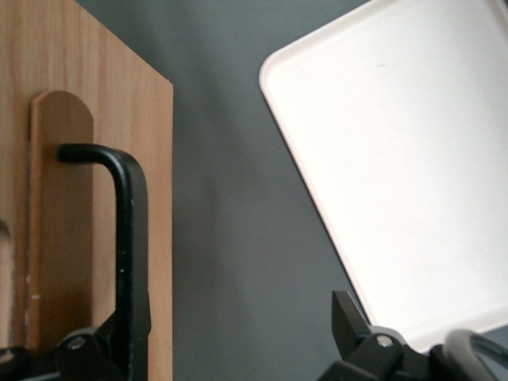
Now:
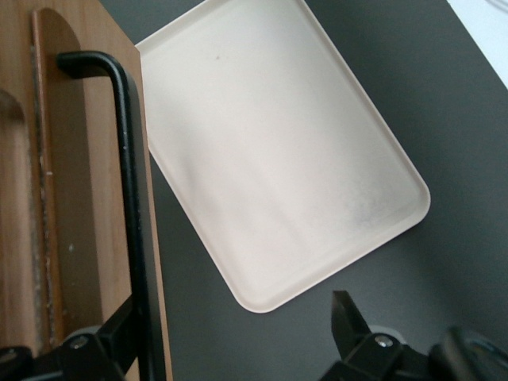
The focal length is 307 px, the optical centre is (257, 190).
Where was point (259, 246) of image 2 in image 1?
[407, 280]
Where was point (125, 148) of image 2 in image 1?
moved
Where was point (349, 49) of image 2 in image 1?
out of view
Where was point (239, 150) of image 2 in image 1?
[396, 172]
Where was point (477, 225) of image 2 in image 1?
out of view
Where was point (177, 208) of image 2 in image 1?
[317, 227]
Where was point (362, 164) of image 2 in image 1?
out of view
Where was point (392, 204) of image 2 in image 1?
out of view
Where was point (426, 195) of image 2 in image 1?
out of view
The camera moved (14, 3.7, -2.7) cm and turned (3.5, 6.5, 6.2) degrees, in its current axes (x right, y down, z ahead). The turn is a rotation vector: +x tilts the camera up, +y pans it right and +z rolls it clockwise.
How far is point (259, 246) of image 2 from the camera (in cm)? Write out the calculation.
In image 1: (407, 280)
Lens distortion: small
With the camera's turn undone = (407, 280) rotated by (-3.5, -6.5, -6.2) degrees = (378, 281)
Shift in x = 378 - 259 = 119 px
Pixels from centre = 378 - 257 = 121 px
Depth = (focal length · move right - pixels from centre · move ahead) / shift = (307 · 14 - 121 · (-2.7)) / 119 = (4298 - (-326.7)) / 119 = 4624.7 / 119 = 38.9 cm
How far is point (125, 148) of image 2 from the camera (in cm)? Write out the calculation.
In image 1: it moved, so can't triangulate
Depth ≈ 12.7 cm
